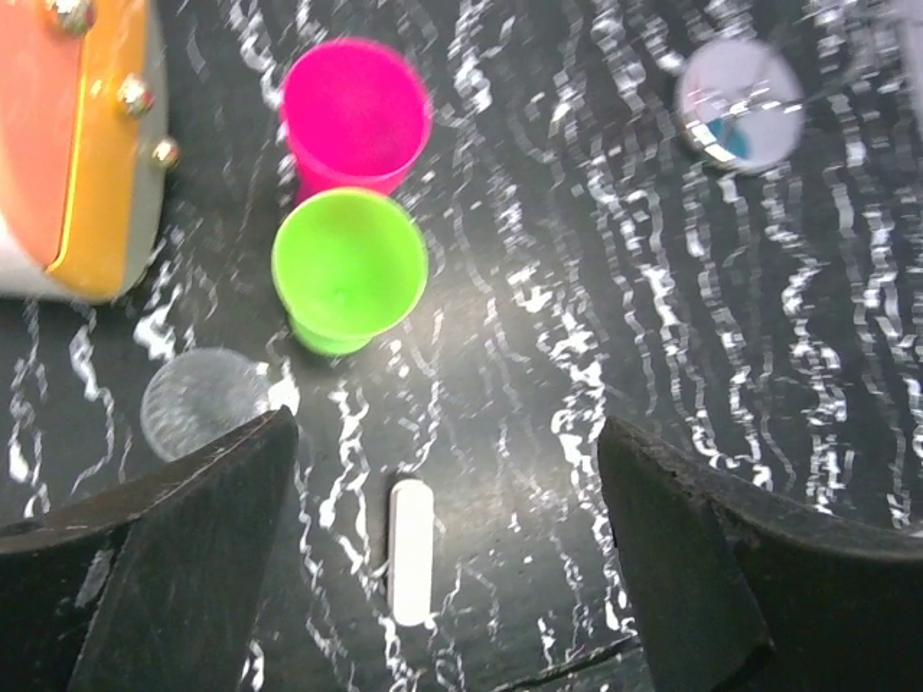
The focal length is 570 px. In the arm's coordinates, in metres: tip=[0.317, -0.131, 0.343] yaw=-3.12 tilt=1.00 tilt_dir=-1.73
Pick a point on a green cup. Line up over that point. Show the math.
Green cup: at (351, 265)
Going straight down, the gripper lands at: (344, 410)
Offset right in the image ~ -0.005 m
Offset up in the image ~ 0.096 m
Image right, in the arm's axes = (cos(yaw), sin(yaw)) = (cos(-3.12), sin(-3.12)) = (-1.000, -0.022)
Image up, in the arm's axes = (-sin(yaw), cos(yaw)) = (0.022, -1.000)
Move = offset right * image right + offset up * image up = -0.005 * (-1.000, -0.022) + 0.096 * (0.022, -1.000) = (0.007, -0.096) m
Target = tip + move = (0.317, -0.131) + (0.007, -0.096) = (0.324, -0.227) m
Distance to move = sqrt(0.007**2 + (-0.096)**2) = 0.096 m
Lined up before the move (within 0.02 m)? 0.096 >= 0.02, so no
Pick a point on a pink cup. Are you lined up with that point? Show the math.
Pink cup: at (356, 114)
Going straight down, the gripper lands at: (344, 410)
Offset right in the image ~ -0.005 m (as if seen from straight overhead; perspective puts the point's pixel right of the landing spot)
Offset up in the image ~ 0.197 m
Image right, in the arm's axes = (cos(yaw), sin(yaw)) = (cos(-3.12), sin(-3.12)) = (-1.000, -0.022)
Image up, in the arm's axes = (-sin(yaw), cos(yaw)) = (0.022, -1.000)
Move = offset right * image right + offset up * image up = -0.005 * (-1.000, -0.022) + 0.197 * (0.022, -1.000) = (0.009, -0.197) m
Target = tip + move = (0.317, -0.131) + (0.009, -0.197) = (0.326, -0.328) m
Distance to move = sqrt(0.009**2 + (-0.197)**2) = 0.197 m
Lined up (within 0.02 m)? 0.197 >= 0.02, so no
